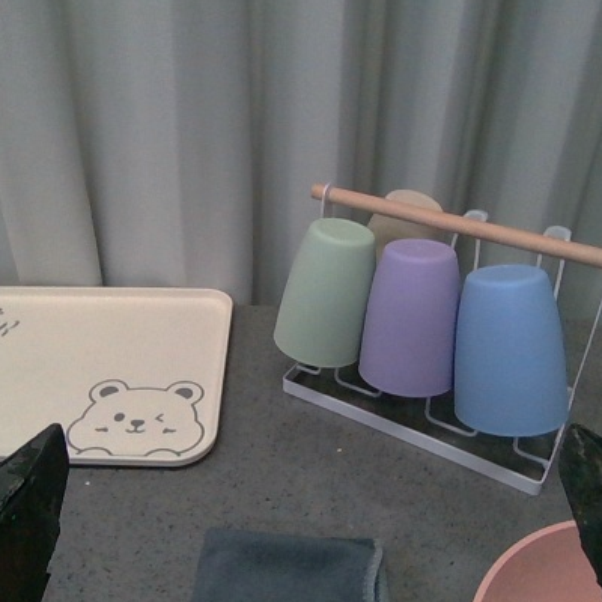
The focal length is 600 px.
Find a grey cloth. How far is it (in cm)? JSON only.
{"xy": [274, 595], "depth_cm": 36.4}
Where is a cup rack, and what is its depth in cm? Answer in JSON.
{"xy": [422, 422], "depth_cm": 49.7}
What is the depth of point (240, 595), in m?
0.366
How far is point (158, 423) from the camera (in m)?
0.513
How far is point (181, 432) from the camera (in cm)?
50.3
